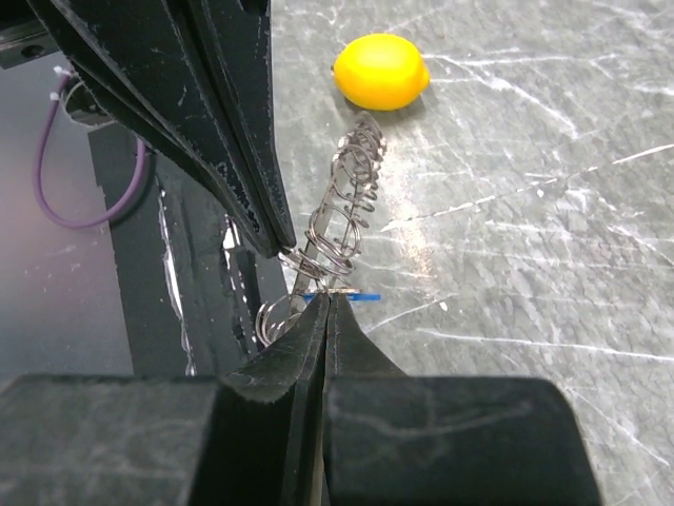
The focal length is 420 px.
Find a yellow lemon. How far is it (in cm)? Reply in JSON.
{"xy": [380, 71], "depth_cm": 37.1}
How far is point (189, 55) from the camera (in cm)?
8.9
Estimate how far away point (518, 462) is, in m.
0.030
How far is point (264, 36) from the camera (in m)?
0.096
